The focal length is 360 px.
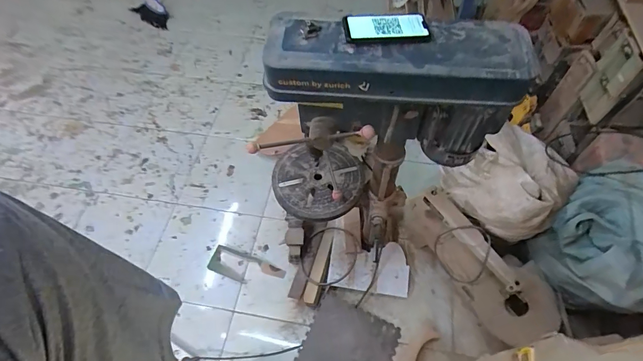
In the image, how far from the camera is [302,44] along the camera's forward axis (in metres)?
0.649

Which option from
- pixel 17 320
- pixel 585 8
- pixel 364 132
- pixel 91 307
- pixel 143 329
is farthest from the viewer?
pixel 585 8

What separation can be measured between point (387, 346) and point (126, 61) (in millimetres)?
1883

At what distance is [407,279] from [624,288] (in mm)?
619

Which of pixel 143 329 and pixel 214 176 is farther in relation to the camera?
pixel 214 176

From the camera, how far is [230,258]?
1416 millimetres

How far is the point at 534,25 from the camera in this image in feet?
5.779

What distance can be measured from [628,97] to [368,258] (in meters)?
1.018

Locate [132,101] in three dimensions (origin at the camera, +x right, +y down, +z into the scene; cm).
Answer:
(-95.0, -39.6, 178.2)

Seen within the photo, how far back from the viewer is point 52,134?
170.5 cm

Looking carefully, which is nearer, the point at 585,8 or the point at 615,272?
the point at 615,272

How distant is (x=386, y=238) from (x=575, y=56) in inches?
42.58

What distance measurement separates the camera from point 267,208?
150.4cm

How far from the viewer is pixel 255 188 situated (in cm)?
156.8

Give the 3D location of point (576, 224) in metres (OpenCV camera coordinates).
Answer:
(0.768, 0.132, 1.071)

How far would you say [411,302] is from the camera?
132.7 centimetres

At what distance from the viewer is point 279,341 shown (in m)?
1.254

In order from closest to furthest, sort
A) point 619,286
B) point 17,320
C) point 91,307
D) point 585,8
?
point 17,320 < point 91,307 < point 619,286 < point 585,8

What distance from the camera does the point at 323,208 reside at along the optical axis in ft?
3.385

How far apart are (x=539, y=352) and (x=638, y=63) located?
1138 millimetres

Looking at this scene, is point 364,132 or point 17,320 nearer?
point 17,320

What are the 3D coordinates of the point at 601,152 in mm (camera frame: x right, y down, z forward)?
(1042, -104, 1323)

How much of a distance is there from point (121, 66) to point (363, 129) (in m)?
1.730
